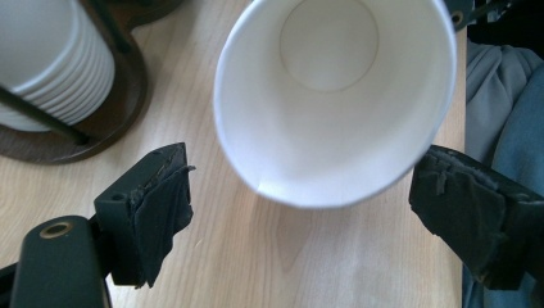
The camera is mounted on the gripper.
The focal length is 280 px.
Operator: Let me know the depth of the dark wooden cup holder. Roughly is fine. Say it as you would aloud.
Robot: Seventeen centimetres.
